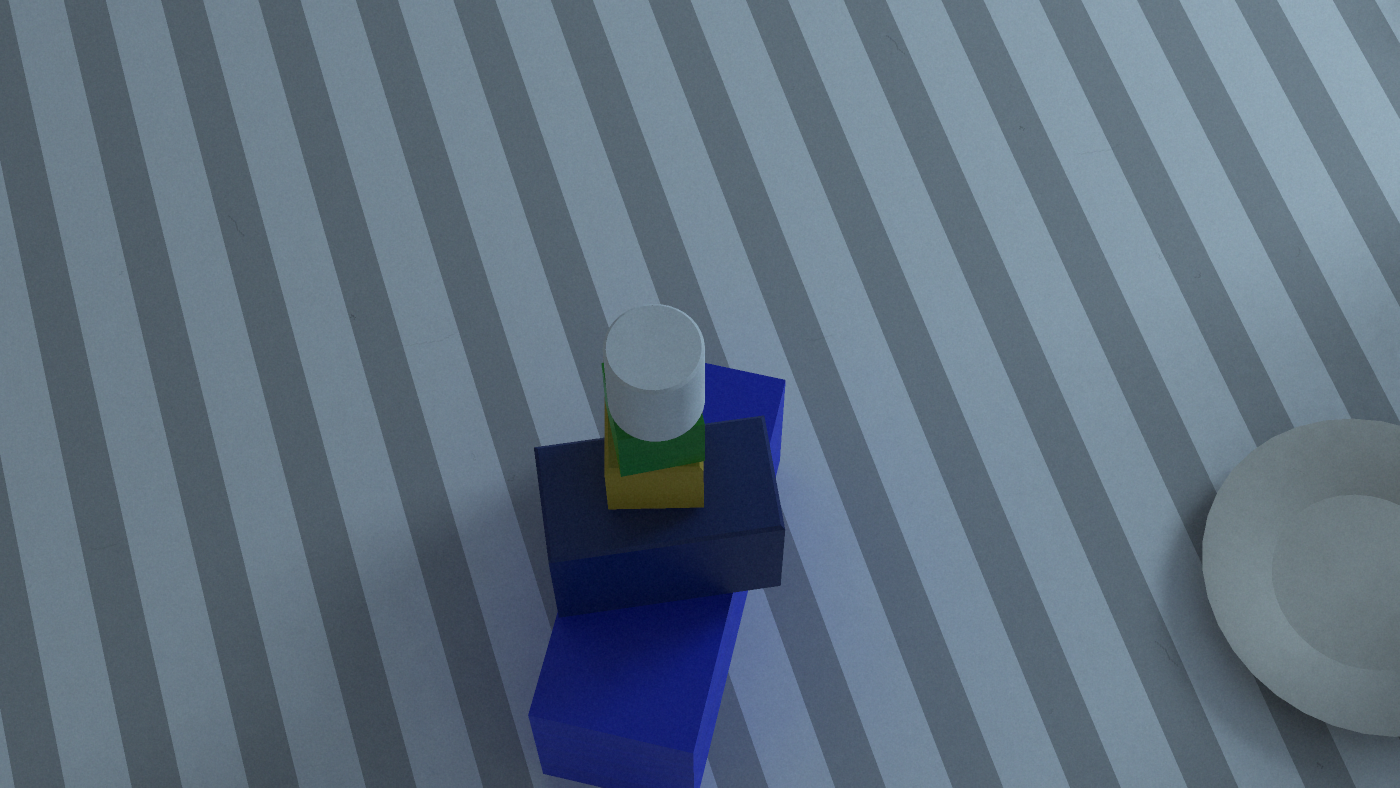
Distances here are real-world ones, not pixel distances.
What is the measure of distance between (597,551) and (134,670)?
242 millimetres

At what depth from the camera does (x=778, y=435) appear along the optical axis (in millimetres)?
875

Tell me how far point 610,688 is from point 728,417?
0.121 meters

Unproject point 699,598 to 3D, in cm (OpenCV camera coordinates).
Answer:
(0.0, 7.8, 80.7)

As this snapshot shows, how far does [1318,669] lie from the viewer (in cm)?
86.6

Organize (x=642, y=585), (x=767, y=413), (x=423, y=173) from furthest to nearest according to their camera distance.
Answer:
(x=423, y=173) → (x=767, y=413) → (x=642, y=585)

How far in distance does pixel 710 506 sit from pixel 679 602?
0.203 ft

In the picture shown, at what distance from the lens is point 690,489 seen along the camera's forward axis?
0.743 m

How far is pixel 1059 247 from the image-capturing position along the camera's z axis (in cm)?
96.5

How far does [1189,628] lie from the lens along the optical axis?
0.883m

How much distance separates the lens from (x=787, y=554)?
89.9cm

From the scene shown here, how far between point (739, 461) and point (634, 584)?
0.204 ft

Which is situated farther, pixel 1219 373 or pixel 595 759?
pixel 1219 373

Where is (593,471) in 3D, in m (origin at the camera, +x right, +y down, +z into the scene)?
(-0.039, 0.028, 0.766)

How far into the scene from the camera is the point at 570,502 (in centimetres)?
76.1

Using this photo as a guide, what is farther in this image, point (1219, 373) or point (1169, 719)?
point (1219, 373)

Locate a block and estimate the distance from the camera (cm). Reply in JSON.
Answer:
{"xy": [662, 539], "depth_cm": 75.4}

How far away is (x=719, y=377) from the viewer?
0.849 metres
